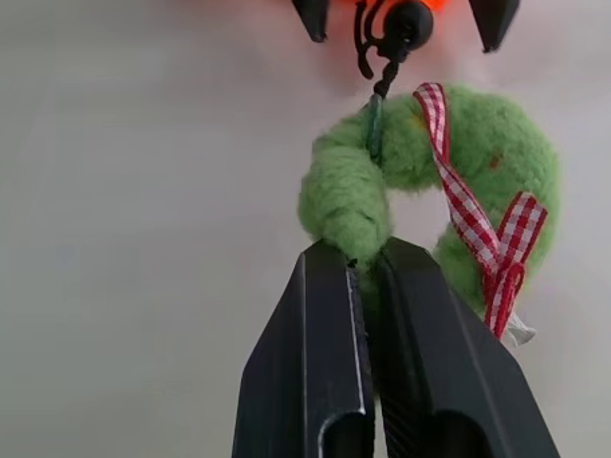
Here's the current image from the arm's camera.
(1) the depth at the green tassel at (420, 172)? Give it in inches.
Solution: approx. 4.5 inches
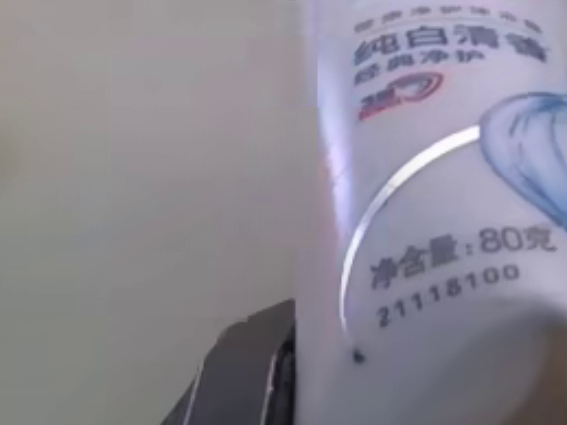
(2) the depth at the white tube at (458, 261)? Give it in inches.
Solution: approx. 2.6 inches
